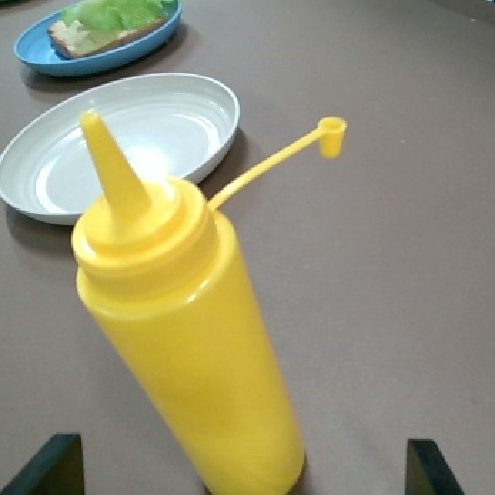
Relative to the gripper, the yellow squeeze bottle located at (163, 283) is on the left.
